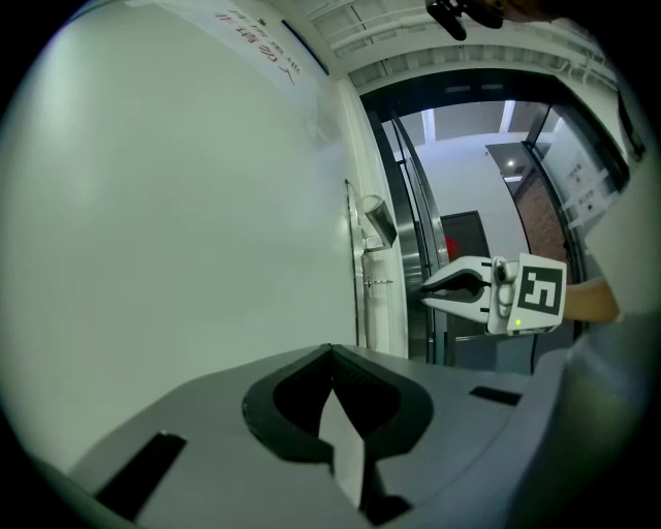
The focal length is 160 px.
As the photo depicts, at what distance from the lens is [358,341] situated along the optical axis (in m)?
0.221

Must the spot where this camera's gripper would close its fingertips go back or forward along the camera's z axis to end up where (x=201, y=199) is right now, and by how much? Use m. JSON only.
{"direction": "back", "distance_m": 0.036}

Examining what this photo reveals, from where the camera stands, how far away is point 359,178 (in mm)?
364

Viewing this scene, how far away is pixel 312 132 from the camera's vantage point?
0.198 m

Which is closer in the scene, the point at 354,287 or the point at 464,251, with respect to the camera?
the point at 354,287

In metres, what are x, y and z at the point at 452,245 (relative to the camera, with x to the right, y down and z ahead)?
(2.375, -0.376, 2.526)

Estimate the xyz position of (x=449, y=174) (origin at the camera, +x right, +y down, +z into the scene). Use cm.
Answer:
(266.8, -201.5, 265.2)

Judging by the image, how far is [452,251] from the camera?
2.513 m

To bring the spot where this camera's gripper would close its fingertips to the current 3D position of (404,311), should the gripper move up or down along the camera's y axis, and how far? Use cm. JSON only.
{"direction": "down", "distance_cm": 5.9}

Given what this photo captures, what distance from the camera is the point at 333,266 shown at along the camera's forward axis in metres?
0.195

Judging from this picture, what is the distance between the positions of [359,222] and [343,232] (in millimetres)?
60

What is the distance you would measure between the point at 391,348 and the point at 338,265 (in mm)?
215

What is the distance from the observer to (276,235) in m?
0.123

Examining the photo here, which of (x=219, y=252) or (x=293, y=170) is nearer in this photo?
(x=219, y=252)

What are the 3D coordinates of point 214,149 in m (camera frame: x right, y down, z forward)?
(-0.079, -0.080, 0.078)

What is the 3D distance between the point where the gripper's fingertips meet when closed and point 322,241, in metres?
0.111

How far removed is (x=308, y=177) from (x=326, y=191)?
0.042 metres

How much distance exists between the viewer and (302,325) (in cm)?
13.4

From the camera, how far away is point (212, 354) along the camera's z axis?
67mm

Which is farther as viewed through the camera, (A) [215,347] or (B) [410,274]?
(B) [410,274]

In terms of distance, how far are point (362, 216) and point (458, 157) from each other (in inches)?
173.39

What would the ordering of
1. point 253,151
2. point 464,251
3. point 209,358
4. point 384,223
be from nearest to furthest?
1. point 209,358
2. point 253,151
3. point 384,223
4. point 464,251

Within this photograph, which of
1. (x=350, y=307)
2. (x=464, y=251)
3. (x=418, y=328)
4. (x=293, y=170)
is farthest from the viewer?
(x=464, y=251)

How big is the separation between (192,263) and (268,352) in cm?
7.7

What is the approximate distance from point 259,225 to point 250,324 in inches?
2.82

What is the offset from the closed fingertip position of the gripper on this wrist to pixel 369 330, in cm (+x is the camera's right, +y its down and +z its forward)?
(5.9, 5.7, 13.7)

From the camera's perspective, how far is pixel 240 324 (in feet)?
0.284
